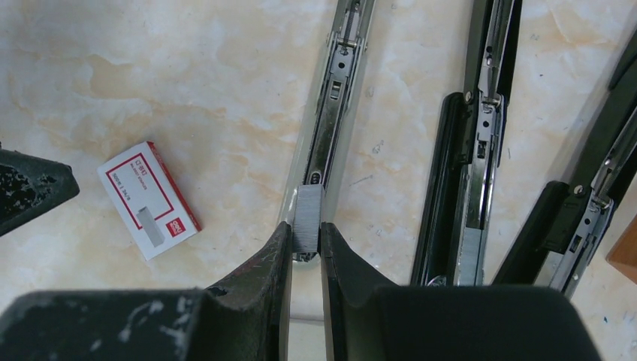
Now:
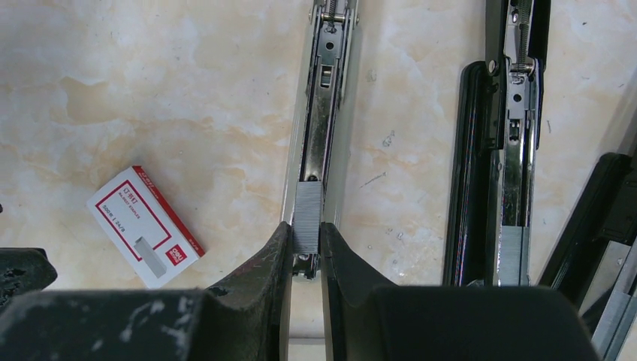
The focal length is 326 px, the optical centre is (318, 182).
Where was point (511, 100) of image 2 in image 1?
[481, 125]
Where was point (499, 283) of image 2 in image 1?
[458, 279]
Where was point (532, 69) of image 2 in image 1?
[499, 103]
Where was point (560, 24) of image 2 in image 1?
[523, 73]
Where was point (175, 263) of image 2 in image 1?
[173, 235]
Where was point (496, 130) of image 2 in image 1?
[467, 148]
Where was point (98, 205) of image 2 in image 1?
[108, 173]
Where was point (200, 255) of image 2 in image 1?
[197, 230]
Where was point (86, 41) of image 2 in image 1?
[119, 26]
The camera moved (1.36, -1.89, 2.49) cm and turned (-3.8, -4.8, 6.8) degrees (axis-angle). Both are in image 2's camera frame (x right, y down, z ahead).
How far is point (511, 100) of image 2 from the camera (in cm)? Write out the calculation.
In image 1: (481, 125)
Lens distortion: small
With the camera's turn undone = (481, 125) rotated by (3.8, 4.8, -6.8) degrees = (510, 77)
Disparity in y = 77 - 100 = -23 px
Pixels from centre = 77 - 182 = -105 px
Depth = (focal length * move down - pixels from centre * move ahead) / disparity = (326 * (-1.89) - (-105) * 2.49) / (-23) = (-616.14 - (-261.45)) / (-23) = -354.69 / (-23) = 15.4 cm
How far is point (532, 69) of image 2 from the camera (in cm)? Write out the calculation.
In image 1: (499, 103)
Lens distortion: small
With the camera's turn undone = (499, 103) rotated by (3.8, 4.8, -6.8) degrees = (528, 51)
Disparity in y = 51 - 69 = -18 px
Pixels from centre = 51 - 182 = -131 px
Depth = (focal length * move down - pixels from centre * move ahead) / disparity = (326 * (-1.89) - (-131) * 2.49) / (-18) = (-616.14 - (-326.19)) / (-18) = -289.95 / (-18) = 16.1 cm
